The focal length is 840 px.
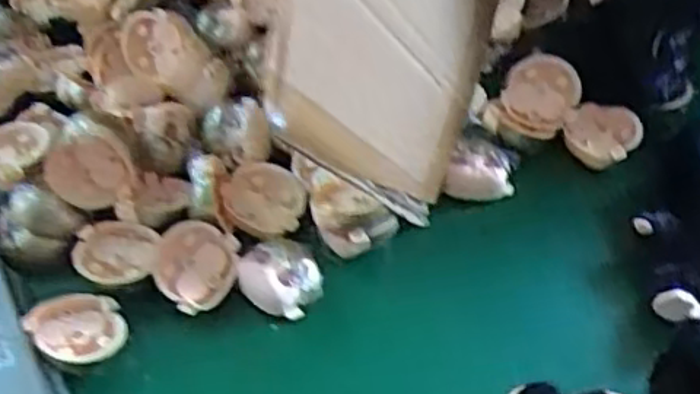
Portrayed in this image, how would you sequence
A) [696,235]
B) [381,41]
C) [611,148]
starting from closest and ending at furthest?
[381,41]
[696,235]
[611,148]

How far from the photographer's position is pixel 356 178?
18.03 inches

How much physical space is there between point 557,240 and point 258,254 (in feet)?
0.616

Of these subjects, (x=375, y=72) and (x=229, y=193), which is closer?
(x=375, y=72)

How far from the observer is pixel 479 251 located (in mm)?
533

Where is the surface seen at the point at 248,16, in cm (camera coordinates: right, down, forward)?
(-7.0, -12.4, 58.4)

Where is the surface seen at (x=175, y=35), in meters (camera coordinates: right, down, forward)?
(-0.114, -0.106, 0.553)

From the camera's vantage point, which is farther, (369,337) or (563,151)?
(563,151)

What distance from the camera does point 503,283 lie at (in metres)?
0.519

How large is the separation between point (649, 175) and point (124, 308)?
1.091ft

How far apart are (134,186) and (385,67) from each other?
16.5cm

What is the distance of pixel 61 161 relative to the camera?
1.603ft

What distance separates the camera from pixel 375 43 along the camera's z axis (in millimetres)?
456

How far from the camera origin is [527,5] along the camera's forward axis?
0.602 m

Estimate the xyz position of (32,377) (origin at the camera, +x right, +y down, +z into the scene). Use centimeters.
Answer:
(-16.6, 9.4, 43.5)

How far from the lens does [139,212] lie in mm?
503

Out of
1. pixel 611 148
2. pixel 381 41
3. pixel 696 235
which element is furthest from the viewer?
pixel 611 148

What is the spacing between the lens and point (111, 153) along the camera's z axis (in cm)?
48.3

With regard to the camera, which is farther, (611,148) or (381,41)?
(611,148)

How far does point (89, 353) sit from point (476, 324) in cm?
22.3

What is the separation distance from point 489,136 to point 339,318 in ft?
0.545

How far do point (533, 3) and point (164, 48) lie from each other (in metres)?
0.260

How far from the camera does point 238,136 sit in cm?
54.0
